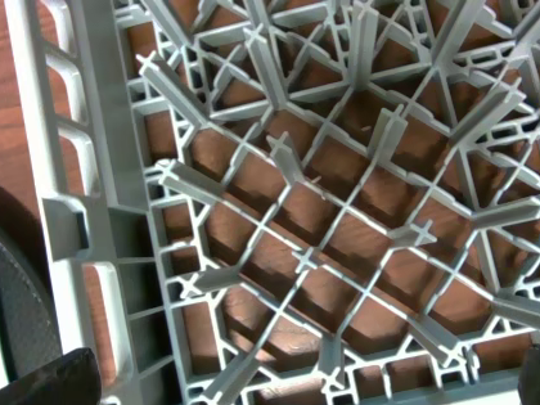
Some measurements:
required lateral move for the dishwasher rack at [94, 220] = left
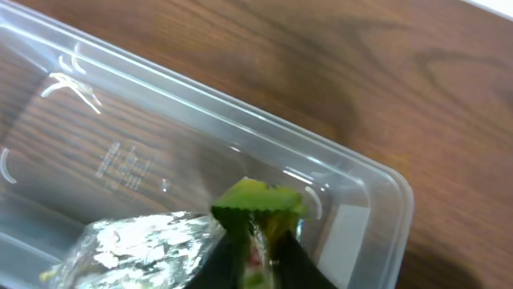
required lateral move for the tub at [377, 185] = right
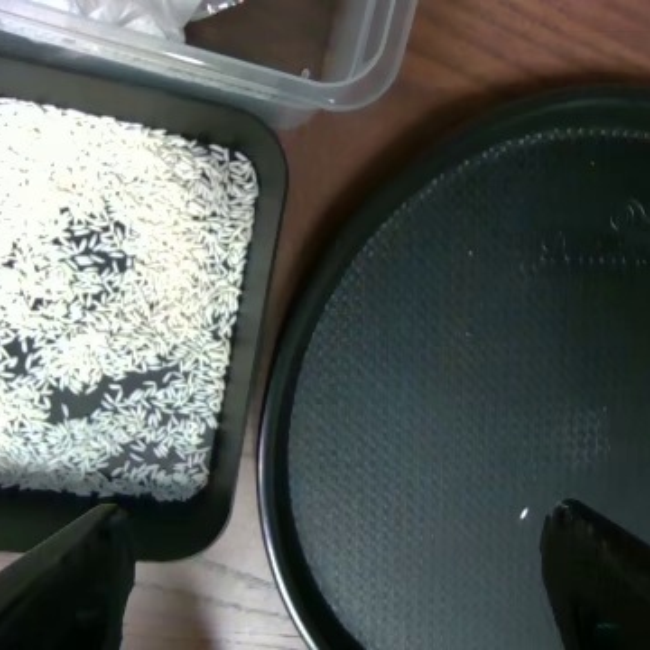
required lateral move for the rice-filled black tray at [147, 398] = left
